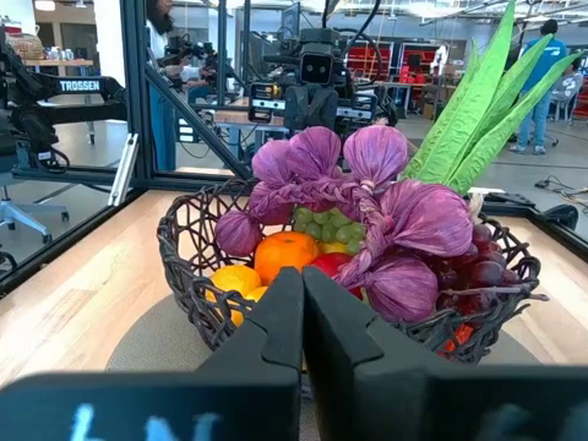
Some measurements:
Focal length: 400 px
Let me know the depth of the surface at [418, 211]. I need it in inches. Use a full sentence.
The distance between the lens and the surface at [418, 211] is 10.3 in.
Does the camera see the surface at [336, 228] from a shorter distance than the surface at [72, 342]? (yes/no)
no
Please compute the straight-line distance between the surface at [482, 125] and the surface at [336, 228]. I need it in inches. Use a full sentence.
In the real scene, the surface at [482, 125] and the surface at [336, 228] are separated by 7.0 in, point to point.
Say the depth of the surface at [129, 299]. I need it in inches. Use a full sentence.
The depth of the surface at [129, 299] is 16.4 in.
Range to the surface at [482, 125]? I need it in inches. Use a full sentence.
From the viewpoint of this photo, the surface at [482, 125] is 16.3 in away.
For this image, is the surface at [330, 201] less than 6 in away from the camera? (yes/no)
no
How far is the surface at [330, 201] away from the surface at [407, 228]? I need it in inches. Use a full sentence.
The surface at [330, 201] and the surface at [407, 228] sit about 4.2 in from each other.
